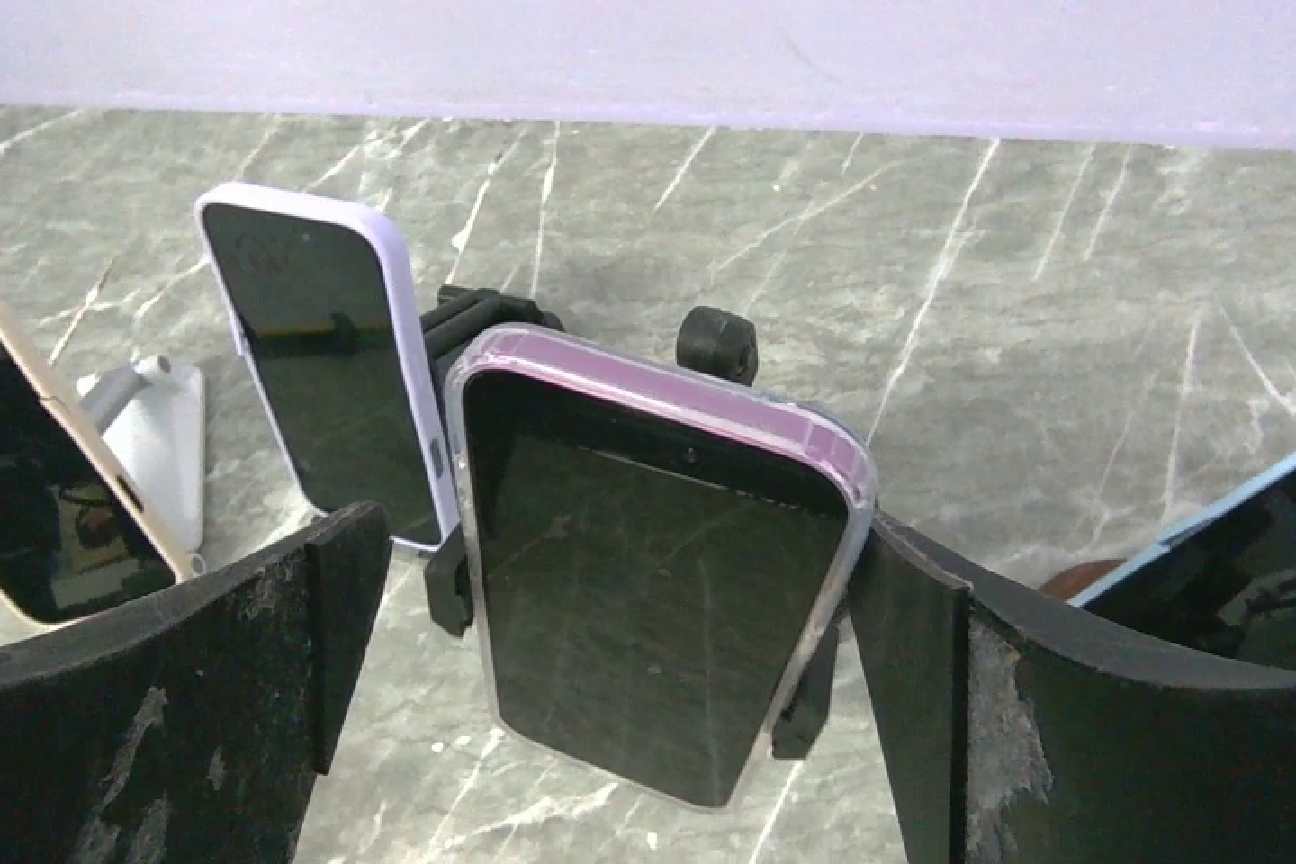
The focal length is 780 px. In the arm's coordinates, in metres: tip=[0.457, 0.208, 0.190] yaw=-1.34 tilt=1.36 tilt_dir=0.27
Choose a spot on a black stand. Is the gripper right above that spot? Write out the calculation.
Black stand: pixel (445, 591)
Spot straight below the gripper: (614, 526)
Offset right in the image ≈ -0.044 m
Offset up in the image ≈ -0.003 m
Image right, in the arm's axes = (cos(yaw), sin(yaw)) = (cos(-1.34), sin(-1.34)) = (0.229, -0.973)
Image up, in the arm's axes = (-sin(yaw), cos(yaw)) = (0.973, 0.229)
Move = offset right · image right + offset up · image up = -0.044 · (0.229, -0.973) + (-0.003) · (0.973, 0.229) = (-0.013, 0.042) m
Target = tip + move = (0.457, 0.208) + (-0.013, 0.042) = (0.444, 0.250) m
Distance to move = √((-0.013)² + 0.042²) = 0.044 m
Lined up (within 0.02 m)? 0.044 ≥ 0.02, so no
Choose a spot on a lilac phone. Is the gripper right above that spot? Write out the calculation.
Lilac phone: pixel (326, 368)
Spot straight below the gripper: (614, 526)
Offset right in the image ≈ -0.121 m
Offset up in the image ≈ 0.094 m
Image right, in the arm's axes = (cos(yaw), sin(yaw)) = (cos(-1.34), sin(-1.34)) = (0.229, -0.973)
Image up, in the arm's axes = (-sin(yaw), cos(yaw)) = (0.973, 0.229)
Move = offset right · image right + offset up · image up = -0.121 · (0.229, -0.973) + 0.094 · (0.973, 0.229) = (0.064, 0.139) m
Target = tip + move = (0.457, 0.208) + (0.064, 0.139) = (0.521, 0.347) m
Distance to move = √(0.064² + 0.139²) = 0.153 m
Lined up (within 0.02 m)? 0.153 ≥ 0.02, so no
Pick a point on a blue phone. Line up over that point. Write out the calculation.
Blue phone: pixel (1289, 540)
Spot straight below the gripper: (614, 526)
Offset right in the image ≈ 0.163 m
Offset up in the image ≈ 0.014 m
Image right, in the arm's axes = (cos(yaw), sin(yaw)) = (cos(-1.34), sin(-1.34)) = (0.229, -0.973)
Image up, in the arm's axes = (-sin(yaw), cos(yaw)) = (0.973, 0.229)
Move = offset right · image right + offset up · image up = 0.163 · (0.229, -0.973) + 0.014 · (0.973, 0.229) = (0.051, -0.155) m
Target = tip + move = (0.457, 0.208) + (0.051, -0.155) = (0.508, 0.053) m
Distance to move = √(0.051² + (-0.155)²) = 0.163 m
Lined up before the move (within 0.02 m)? 0.163 ≥ 0.02, so no
